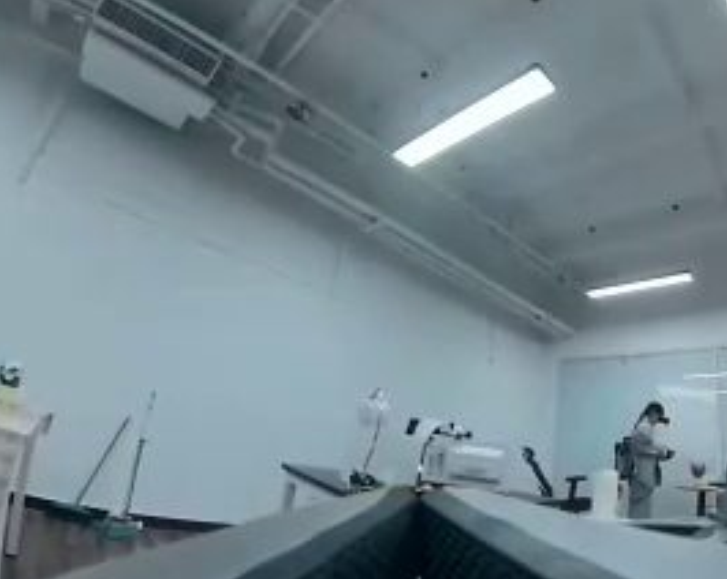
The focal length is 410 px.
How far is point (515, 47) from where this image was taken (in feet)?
8.839

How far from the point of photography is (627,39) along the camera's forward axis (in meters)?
2.344

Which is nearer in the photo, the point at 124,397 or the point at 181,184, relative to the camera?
the point at 124,397

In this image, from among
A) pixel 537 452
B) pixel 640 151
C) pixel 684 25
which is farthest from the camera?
pixel 537 452

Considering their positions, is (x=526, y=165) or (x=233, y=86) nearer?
(x=233, y=86)

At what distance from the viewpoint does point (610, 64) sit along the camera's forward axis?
8.462 feet

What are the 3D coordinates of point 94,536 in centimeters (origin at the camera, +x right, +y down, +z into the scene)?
(-168.7, 149.6, 212.0)

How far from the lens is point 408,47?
2.897m

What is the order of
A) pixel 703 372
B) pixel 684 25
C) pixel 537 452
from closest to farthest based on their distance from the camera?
pixel 684 25, pixel 703 372, pixel 537 452

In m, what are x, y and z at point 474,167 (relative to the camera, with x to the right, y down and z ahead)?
(1.158, -1.305, 4.177)

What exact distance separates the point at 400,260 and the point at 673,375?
379.8cm

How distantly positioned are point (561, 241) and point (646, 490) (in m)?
3.333

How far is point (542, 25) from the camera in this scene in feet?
8.057

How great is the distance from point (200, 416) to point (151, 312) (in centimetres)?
85.7

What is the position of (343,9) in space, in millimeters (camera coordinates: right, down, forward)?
(-189, -2016, 2657)

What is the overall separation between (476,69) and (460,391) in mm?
3467

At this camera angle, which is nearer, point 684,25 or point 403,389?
point 684,25

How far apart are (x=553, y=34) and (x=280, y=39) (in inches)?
81.01

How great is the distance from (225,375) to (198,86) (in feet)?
7.051

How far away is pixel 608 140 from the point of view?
333.5cm

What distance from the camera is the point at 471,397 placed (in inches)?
189.10

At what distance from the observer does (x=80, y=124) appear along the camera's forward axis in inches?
108.68

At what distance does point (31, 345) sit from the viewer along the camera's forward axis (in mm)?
2403
